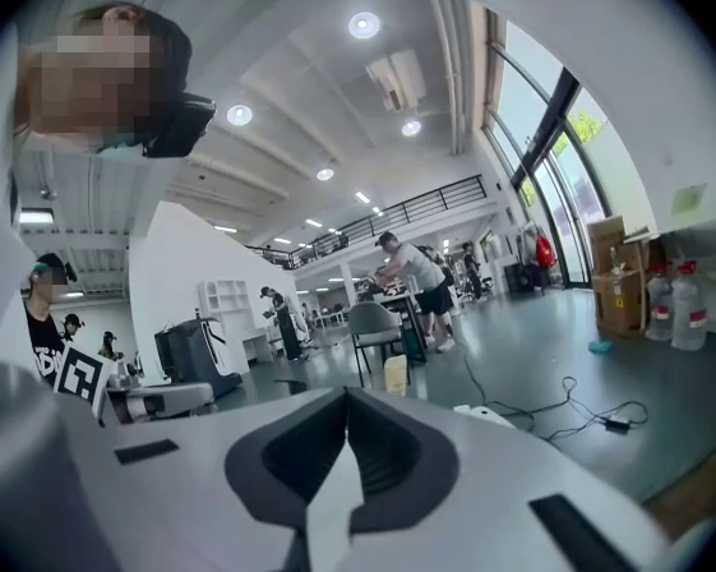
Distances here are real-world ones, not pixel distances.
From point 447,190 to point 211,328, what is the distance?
277.85 inches

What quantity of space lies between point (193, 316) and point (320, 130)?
6196 mm

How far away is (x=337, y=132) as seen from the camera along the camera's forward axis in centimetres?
527.4

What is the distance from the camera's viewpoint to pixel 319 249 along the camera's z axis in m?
7.969

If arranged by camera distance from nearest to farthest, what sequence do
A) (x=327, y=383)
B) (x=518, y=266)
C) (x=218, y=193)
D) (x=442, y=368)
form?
(x=442, y=368), (x=327, y=383), (x=518, y=266), (x=218, y=193)

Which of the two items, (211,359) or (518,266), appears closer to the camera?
(211,359)

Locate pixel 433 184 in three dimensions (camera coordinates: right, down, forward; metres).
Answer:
(2.521, -3.399, 5.813)

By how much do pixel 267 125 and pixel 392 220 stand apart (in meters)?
5.020

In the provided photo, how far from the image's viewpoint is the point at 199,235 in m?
3.379

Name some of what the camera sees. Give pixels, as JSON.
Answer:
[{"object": "bright open hall", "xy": [553, 336]}]

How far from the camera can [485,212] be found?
16.467ft

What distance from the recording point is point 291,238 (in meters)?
9.034

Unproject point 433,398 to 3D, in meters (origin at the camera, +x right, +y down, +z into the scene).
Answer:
(0.548, 0.810, 1.213)

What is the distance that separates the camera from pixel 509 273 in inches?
179.47

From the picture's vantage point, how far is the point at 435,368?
5.589 feet

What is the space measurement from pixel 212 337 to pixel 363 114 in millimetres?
6603

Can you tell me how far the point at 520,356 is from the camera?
1345mm

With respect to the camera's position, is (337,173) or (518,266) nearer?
(518,266)
